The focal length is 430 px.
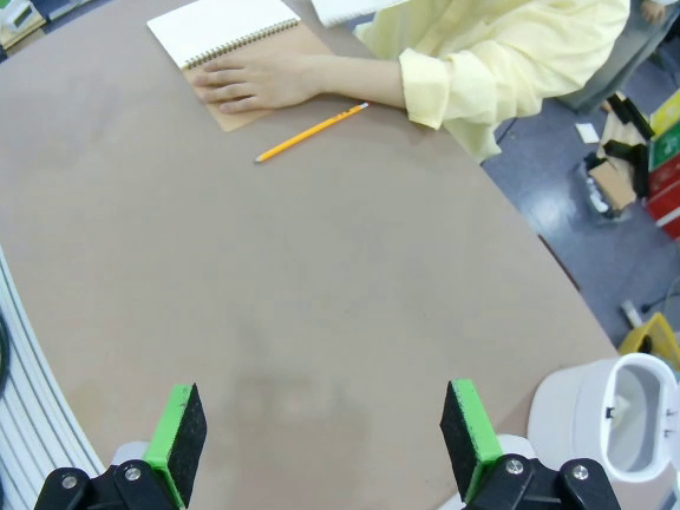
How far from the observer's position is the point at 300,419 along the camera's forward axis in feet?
1.373

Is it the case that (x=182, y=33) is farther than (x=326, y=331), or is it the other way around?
(x=182, y=33)

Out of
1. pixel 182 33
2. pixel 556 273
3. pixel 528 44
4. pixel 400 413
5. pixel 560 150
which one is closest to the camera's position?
pixel 400 413

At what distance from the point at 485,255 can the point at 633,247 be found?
1706mm

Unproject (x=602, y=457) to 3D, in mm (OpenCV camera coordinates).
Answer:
(248, 186, 317)

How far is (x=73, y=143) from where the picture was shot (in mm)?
487

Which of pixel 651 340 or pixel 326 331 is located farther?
pixel 651 340

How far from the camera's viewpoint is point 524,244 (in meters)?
0.537

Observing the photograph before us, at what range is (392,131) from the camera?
56.4 centimetres

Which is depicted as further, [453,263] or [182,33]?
[182,33]

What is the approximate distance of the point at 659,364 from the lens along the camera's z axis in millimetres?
361

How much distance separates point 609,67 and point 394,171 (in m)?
1.778

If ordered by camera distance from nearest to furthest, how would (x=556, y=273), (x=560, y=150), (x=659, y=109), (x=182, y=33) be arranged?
(x=556, y=273) → (x=182, y=33) → (x=560, y=150) → (x=659, y=109)

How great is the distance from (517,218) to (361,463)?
37.1 cm

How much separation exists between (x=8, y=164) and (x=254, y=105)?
360mm

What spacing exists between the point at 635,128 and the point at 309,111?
241.6cm

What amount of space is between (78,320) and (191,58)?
1.290ft

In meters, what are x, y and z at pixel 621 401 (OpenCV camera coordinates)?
(0.341, 0.173, 0.418)

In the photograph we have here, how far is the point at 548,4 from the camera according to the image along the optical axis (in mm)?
454

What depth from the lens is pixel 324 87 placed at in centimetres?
53.4

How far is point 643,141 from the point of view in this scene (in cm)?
203.6

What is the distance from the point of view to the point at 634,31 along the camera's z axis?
1337mm

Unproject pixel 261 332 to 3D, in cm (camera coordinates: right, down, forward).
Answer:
(-8.3, 8.1, 44.5)
